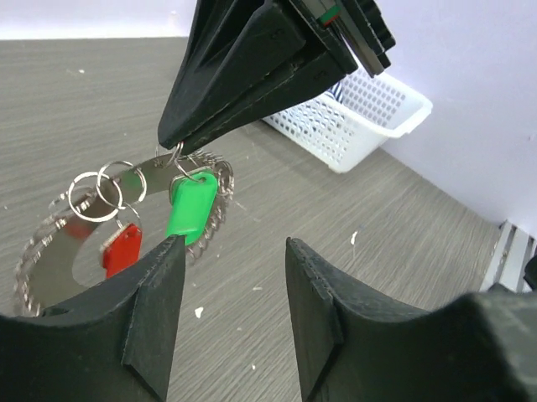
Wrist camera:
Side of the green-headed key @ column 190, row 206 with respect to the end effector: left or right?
Left
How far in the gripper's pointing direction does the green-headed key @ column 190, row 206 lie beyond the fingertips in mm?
33 millimeters
